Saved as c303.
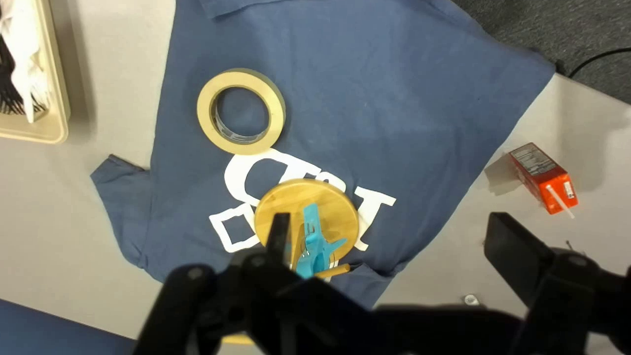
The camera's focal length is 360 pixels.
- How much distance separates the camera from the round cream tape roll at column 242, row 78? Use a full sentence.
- The camera is separated from the round cream tape roll at column 242, row 78 by 43.6 centimeters.
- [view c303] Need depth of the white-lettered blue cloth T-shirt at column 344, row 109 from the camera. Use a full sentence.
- The depth of the white-lettered blue cloth T-shirt at column 344, row 109 is 47.8 centimeters.
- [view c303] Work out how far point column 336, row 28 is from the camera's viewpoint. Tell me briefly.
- The depth of point column 336, row 28 is 43.2 centimeters.
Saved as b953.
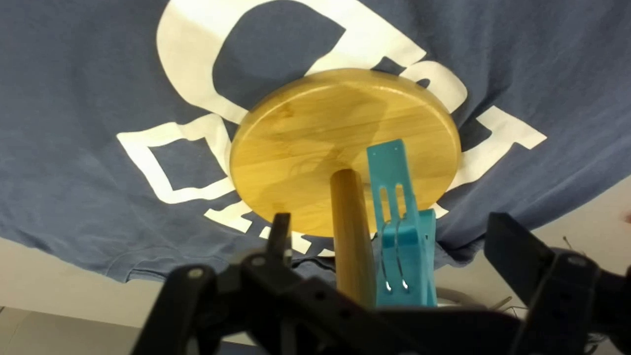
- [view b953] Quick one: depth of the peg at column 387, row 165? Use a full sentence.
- Looking through the camera, the peg at column 387, row 165 is about 21.3 centimeters away.
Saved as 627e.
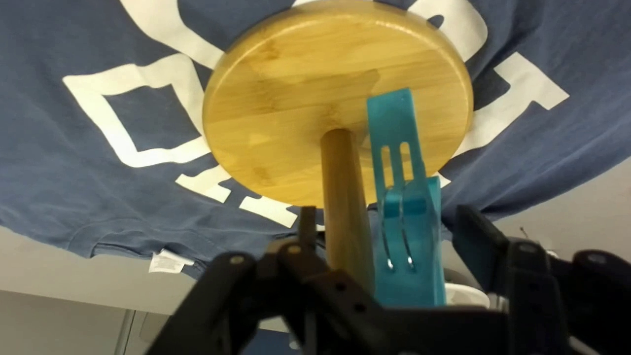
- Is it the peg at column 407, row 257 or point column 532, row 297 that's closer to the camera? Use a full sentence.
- The peg at column 407, row 257 and point column 532, row 297 differ in depth, and the closer of them is point column 532, row 297.
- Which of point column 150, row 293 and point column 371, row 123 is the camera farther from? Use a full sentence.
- Of point column 150, row 293 and point column 371, row 123, the more remote from the camera is point column 150, row 293.
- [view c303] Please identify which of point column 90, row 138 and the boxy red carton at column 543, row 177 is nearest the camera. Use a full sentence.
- Of the two, point column 90, row 138 and the boxy red carton at column 543, row 177, the one nearest the camera is the boxy red carton at column 543, row 177.
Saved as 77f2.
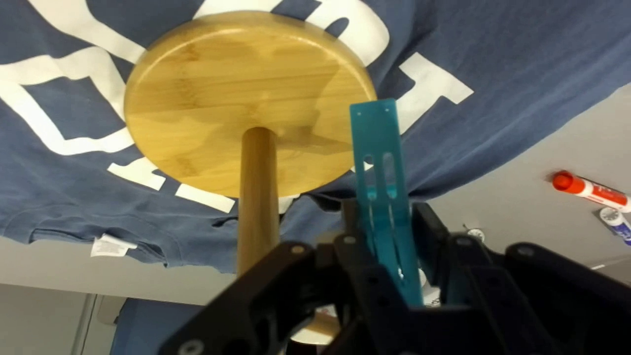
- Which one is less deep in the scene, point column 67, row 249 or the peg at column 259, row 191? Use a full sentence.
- The nearer to the camera, of point column 67, row 249 and the peg at column 259, row 191, is the peg at column 259, row 191.
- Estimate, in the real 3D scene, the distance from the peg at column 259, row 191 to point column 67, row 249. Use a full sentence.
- distance from the peg at column 259, row 191 to point column 67, row 249 is roughly 30.7 centimeters
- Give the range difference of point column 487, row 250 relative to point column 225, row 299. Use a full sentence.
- From the camera, point column 487, row 250 is more distant than point column 225, row 299 by 2.6 centimeters.
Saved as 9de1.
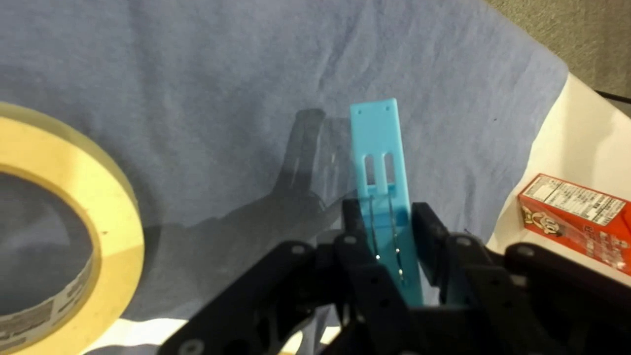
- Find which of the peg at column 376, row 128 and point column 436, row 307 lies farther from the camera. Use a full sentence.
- Comparing how far the peg at column 376, row 128 and point column 436, row 307 are from the camera, the farther is the peg at column 376, row 128.
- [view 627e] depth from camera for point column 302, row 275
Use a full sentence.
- The camera is separated from point column 302, row 275 by 10.6 centimeters.
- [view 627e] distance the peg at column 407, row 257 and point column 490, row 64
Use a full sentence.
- Taking depth into account, the peg at column 407, row 257 and point column 490, row 64 are 11.9 centimeters apart.
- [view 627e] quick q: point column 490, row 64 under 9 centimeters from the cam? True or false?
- false
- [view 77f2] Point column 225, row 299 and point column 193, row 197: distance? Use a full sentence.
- The real-world distance between point column 225, row 299 and point column 193, row 197 is approximately 23.5 centimeters.
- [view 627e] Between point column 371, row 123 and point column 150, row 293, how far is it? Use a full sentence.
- The straight-line distance between point column 150, row 293 and point column 371, row 123 is 40.0 centimeters.
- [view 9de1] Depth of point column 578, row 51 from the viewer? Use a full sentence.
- Relative to the camera, point column 578, row 51 sits at a depth of 171.4 centimeters.
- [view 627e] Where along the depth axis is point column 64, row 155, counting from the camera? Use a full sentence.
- Relative to the camera, point column 64, row 155 sits at a depth of 24.7 centimeters.
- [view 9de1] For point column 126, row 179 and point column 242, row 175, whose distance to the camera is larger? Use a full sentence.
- As for point column 126, row 179 and point column 242, row 175, the farther away is point column 242, row 175.
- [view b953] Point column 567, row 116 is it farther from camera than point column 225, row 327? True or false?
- true
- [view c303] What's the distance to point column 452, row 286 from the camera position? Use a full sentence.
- Point column 452, row 286 appears at a camera distance of 61.2 centimeters.
